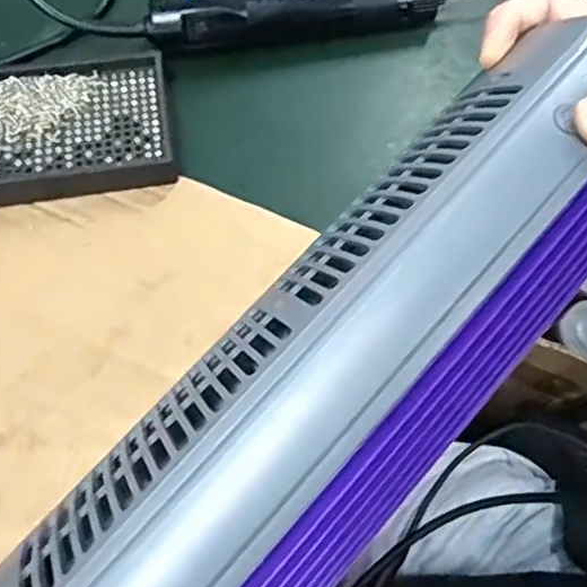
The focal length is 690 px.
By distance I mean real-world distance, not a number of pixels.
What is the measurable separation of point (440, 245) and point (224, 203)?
0.218m

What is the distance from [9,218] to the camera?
1.353ft

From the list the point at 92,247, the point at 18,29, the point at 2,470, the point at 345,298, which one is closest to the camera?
the point at 345,298

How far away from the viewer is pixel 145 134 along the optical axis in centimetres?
41.8

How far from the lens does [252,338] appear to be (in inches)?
9.03

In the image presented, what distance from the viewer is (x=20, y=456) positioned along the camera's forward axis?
36.7 cm

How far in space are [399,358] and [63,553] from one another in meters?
0.112

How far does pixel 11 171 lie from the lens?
405 mm

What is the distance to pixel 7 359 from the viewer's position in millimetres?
382

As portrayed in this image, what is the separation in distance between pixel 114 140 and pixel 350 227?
9.06 inches

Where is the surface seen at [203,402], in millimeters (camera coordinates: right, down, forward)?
(-28, 33, 221)

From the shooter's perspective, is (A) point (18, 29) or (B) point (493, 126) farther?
(A) point (18, 29)

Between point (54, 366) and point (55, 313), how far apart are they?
30mm

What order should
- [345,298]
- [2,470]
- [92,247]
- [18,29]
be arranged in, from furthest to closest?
[18,29]
[92,247]
[2,470]
[345,298]

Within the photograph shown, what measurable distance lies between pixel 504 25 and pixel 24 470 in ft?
1.019

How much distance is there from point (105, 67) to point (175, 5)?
0.197ft

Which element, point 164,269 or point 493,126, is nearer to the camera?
point 493,126

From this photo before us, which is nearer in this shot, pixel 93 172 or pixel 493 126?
pixel 493 126

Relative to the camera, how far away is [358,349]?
21.0cm

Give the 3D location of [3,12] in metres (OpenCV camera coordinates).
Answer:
(-0.201, -0.196, 0.468)

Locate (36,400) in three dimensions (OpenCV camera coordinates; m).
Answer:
(-0.134, 0.054, 0.376)

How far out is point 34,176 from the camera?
1.327ft

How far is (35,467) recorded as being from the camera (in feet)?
1.203
